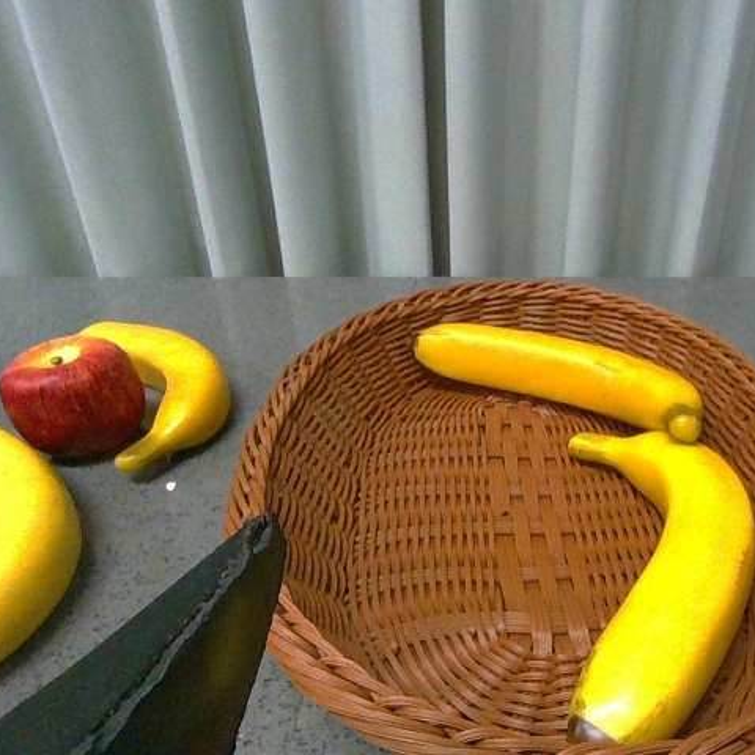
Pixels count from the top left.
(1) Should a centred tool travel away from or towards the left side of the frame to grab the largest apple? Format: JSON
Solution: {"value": "towards"}
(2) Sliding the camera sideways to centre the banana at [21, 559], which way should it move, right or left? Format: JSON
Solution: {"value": "left"}
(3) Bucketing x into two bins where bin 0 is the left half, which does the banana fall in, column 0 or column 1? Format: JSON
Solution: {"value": "column 0"}
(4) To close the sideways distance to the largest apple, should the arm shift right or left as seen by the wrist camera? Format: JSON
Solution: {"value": "left"}
